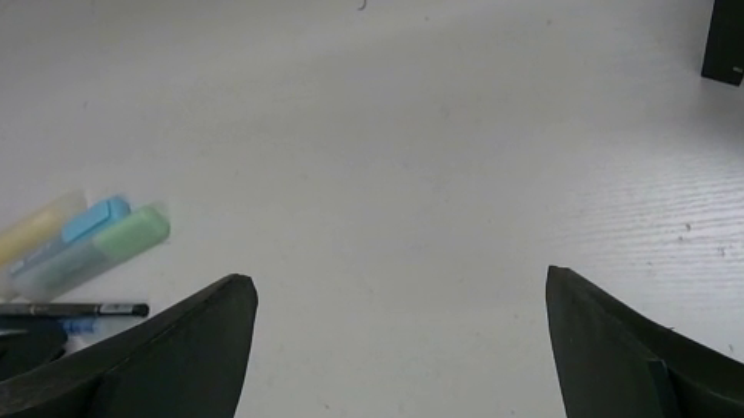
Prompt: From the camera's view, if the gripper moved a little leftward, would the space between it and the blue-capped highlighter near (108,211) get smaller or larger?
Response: smaller

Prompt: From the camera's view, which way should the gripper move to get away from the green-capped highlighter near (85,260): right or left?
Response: right

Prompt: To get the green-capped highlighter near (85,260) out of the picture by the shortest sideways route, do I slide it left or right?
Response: left

